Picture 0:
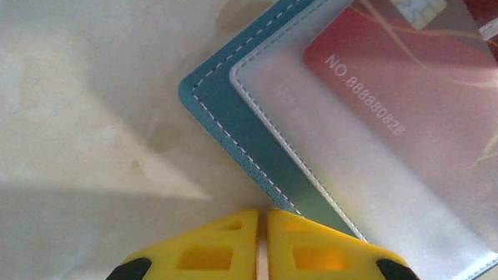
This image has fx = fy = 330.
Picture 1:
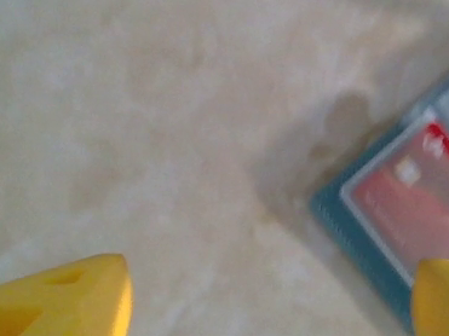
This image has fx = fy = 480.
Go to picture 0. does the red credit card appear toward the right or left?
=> right
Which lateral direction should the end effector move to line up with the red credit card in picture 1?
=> right
